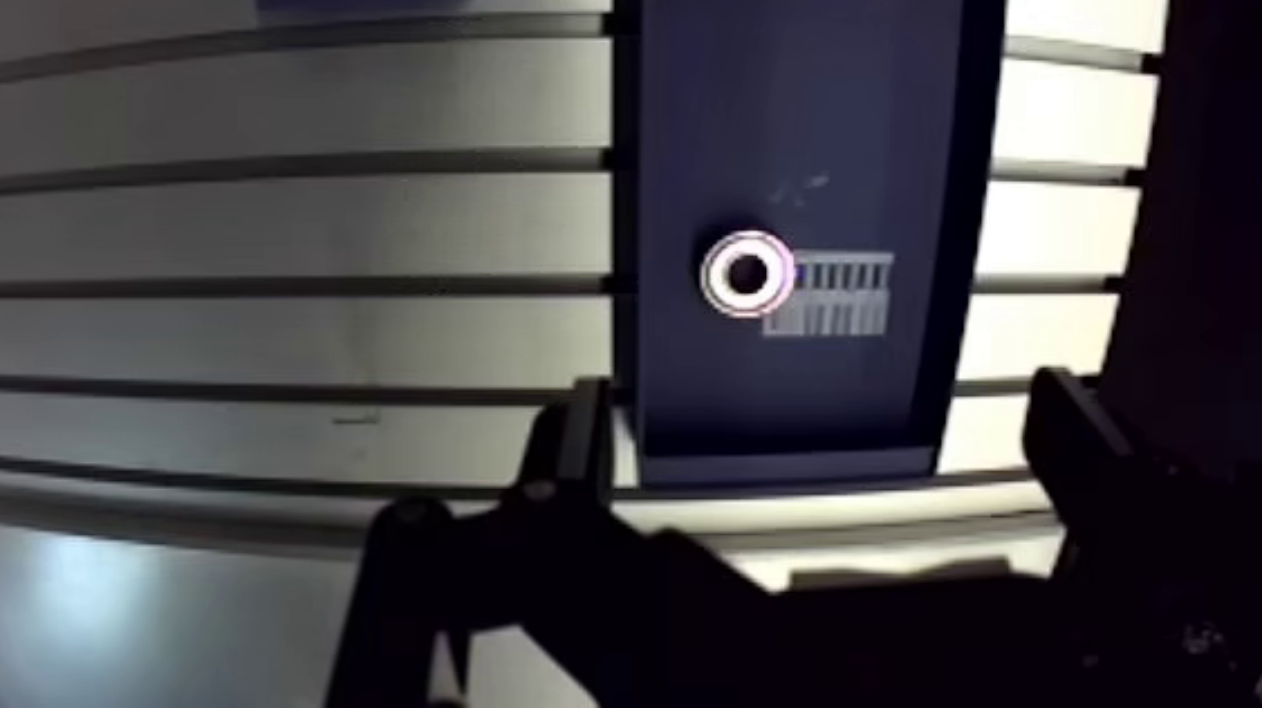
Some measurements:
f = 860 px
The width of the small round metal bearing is 3.5 cm.
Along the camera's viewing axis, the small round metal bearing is 32.4 cm out.
